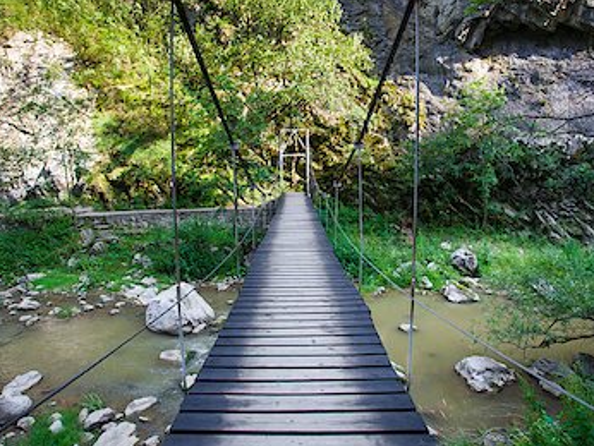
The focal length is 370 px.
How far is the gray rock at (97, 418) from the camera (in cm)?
263.1
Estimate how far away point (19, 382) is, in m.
3.076
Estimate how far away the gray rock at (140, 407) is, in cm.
280.7
